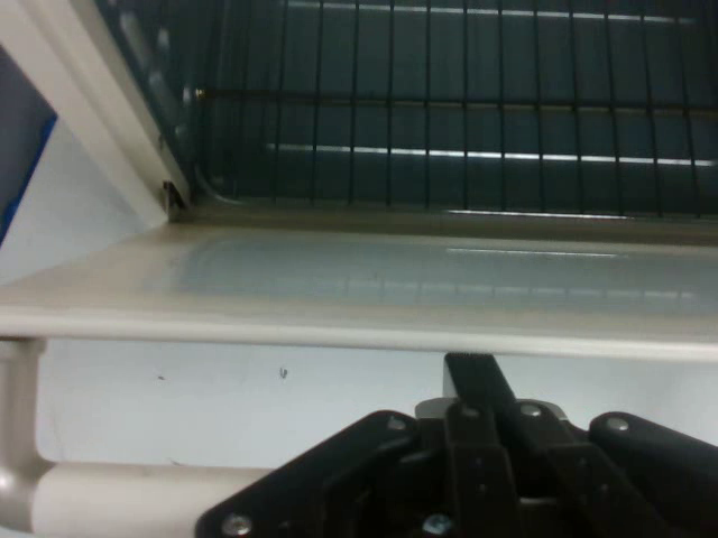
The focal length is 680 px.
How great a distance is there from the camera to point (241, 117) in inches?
16.83

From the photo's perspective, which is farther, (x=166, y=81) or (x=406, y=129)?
(x=406, y=129)

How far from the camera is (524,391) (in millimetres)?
411

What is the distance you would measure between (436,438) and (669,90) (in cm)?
40.4

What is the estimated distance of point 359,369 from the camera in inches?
16.47

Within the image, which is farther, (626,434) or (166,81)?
(166,81)

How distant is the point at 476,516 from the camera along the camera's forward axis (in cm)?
9.8

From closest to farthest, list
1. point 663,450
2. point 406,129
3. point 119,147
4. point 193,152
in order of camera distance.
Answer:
point 663,450 → point 119,147 → point 193,152 → point 406,129

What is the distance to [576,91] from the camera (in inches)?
17.89

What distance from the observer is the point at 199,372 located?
1.372 feet

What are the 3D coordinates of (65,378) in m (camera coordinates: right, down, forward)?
(-0.180, 0.067, 0.418)

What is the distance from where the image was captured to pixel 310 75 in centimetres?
45.0

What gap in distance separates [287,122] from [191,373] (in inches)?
6.73

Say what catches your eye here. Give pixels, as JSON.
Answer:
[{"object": "handle bar", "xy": [102, 493]}]

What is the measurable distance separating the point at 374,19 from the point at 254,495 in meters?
0.41

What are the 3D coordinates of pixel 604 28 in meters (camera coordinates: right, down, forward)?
(0.167, -0.164, 0.468)

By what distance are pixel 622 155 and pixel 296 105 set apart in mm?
213

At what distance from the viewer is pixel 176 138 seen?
0.36 metres
